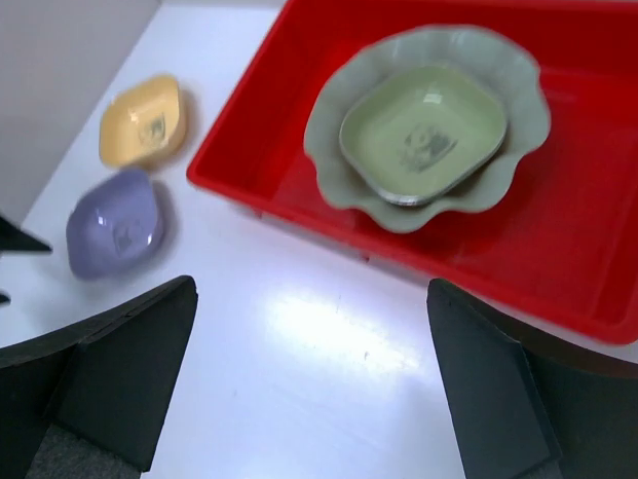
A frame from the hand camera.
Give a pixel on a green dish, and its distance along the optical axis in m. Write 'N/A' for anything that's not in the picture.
(424, 135), 0.428 m
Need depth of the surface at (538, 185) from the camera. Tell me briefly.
I'd say 0.381 m.
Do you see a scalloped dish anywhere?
yes
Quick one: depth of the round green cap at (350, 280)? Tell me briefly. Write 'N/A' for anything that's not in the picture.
N/A
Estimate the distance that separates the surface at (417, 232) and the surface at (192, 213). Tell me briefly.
Straight line: 0.292 m.
